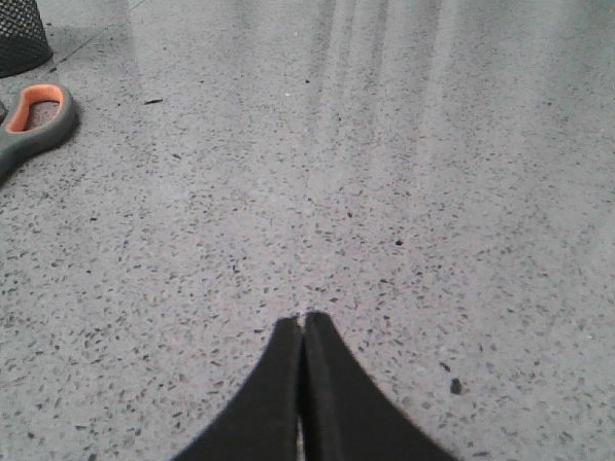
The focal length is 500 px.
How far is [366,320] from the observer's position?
18.0 cm

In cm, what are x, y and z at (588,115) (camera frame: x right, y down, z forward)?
(17.1, -7.0, 30.8)

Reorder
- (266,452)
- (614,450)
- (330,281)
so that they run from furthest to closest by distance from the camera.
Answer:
(330,281), (614,450), (266,452)

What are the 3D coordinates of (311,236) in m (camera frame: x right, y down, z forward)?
(0.002, 0.002, 0.216)

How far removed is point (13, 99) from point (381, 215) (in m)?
0.23

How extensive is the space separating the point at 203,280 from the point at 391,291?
0.07 metres

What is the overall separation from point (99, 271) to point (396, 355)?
0.385ft

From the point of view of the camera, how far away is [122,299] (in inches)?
7.36

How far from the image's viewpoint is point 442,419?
151 mm

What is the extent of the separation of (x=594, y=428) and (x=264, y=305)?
11.0cm

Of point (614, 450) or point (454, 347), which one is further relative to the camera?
point (454, 347)

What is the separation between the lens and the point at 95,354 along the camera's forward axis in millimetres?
168

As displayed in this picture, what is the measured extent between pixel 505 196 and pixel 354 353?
0.12m

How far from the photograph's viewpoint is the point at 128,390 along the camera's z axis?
15.8cm

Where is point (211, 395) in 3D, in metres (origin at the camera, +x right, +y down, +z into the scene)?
(-0.029, 0.051, 0.157)

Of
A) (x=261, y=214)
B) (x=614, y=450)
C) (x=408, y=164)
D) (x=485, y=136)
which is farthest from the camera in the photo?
(x=485, y=136)

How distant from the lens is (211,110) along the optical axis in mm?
309

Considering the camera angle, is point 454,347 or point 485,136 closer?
point 454,347

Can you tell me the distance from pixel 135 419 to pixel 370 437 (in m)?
0.10

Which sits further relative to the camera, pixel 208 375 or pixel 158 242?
pixel 158 242

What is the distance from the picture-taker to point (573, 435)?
147 millimetres

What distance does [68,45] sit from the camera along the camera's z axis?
39.5 centimetres

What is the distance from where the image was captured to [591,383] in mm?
161
